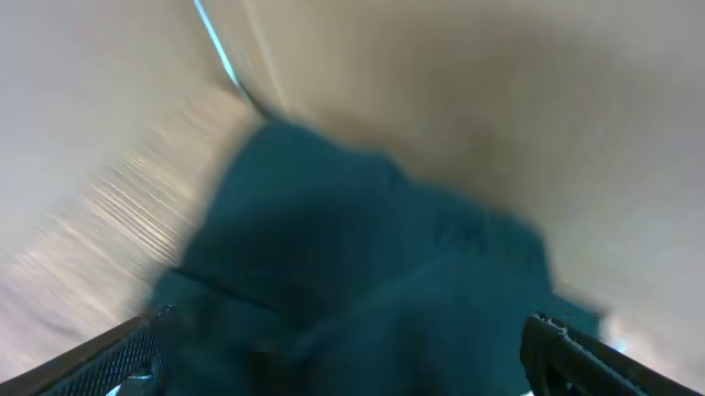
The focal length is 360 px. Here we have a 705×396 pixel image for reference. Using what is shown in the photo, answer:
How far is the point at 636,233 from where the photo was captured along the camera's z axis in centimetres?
19.7

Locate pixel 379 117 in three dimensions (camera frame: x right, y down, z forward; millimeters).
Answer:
(18, -58, 253)

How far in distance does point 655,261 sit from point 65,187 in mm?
455

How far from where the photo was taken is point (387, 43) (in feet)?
0.615

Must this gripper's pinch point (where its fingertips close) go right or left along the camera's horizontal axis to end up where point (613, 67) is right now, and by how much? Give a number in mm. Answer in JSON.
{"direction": "right", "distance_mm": 97}

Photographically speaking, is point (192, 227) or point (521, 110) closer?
point (521, 110)

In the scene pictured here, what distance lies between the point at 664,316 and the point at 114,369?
0.327 meters

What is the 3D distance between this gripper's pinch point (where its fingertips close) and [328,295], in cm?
21.0

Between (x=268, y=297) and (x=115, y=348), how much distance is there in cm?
23.7

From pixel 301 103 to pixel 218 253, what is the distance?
5.94 inches

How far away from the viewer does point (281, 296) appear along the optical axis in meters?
0.301

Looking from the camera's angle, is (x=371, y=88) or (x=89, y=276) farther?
(x=89, y=276)

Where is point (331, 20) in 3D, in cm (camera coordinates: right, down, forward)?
(-1.2, -9.9, 19.8)

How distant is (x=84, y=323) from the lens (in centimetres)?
29.2

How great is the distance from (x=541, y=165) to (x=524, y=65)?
67mm

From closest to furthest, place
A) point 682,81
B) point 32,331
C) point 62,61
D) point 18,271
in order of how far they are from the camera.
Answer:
point 682,81 → point 62,61 → point 32,331 → point 18,271

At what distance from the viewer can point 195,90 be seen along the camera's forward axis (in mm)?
393

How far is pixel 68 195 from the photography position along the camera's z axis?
328 mm

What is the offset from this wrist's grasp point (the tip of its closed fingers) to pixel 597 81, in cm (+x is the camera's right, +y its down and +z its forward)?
(9.7, -8.0, 4.4)

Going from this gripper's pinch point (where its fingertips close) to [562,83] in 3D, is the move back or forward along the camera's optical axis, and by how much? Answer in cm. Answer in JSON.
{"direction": "forward", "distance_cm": 5.3}

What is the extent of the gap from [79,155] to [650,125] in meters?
0.402

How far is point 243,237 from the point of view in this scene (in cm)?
32.4

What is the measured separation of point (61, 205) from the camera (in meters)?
0.327

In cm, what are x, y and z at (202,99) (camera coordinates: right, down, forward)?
(-17.0, -11.2, 40.2)

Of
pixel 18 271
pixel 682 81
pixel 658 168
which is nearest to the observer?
pixel 682 81

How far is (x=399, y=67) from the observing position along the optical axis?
19.9cm
